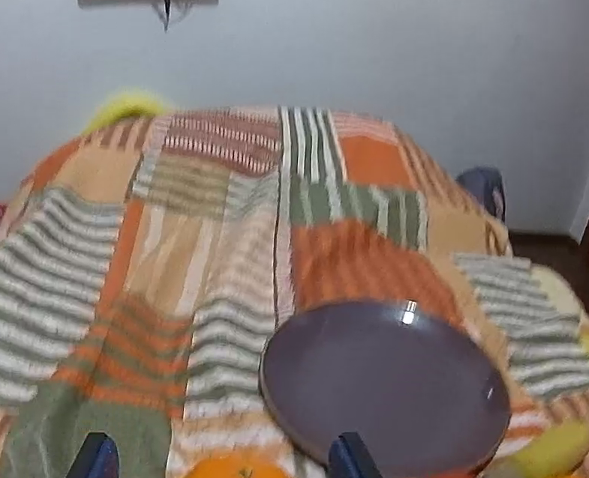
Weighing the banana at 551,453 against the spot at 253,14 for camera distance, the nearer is the banana at 551,453.
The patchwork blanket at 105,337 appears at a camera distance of 31.4 centimetres.
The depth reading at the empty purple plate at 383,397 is 32.4 centimetres.
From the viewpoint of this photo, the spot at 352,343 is 36.8 centimetres away.
